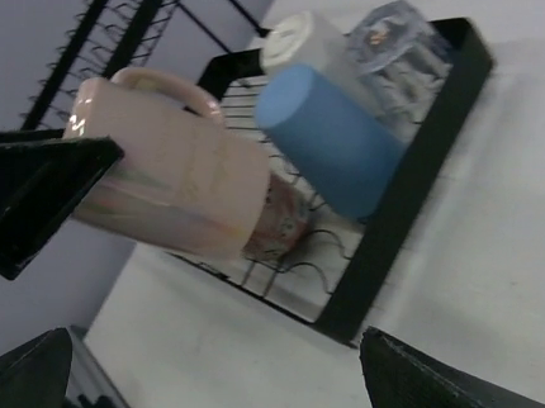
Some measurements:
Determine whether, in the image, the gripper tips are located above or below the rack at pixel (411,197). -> below
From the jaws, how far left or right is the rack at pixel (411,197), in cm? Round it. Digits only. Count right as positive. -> +16
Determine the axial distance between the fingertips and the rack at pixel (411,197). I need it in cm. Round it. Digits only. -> 22
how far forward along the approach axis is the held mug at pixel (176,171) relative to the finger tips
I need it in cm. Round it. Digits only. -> 14
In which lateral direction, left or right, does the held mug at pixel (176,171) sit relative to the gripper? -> left
